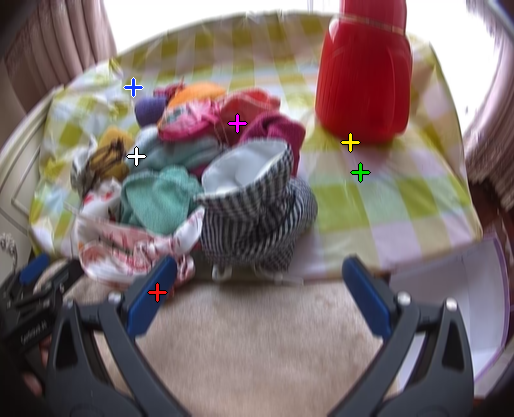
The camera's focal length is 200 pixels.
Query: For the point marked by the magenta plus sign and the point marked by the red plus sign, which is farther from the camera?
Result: The point marked by the magenta plus sign.
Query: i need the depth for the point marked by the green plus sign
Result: Roughly 0.215 m.
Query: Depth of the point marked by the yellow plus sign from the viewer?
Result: Roughly 0.245 m.
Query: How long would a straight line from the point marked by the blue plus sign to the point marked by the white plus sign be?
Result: Roughly 0.423 m.
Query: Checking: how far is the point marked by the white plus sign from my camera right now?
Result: Roughly 0.191 m.
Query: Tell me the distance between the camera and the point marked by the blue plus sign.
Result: Roughly 0.420 m.
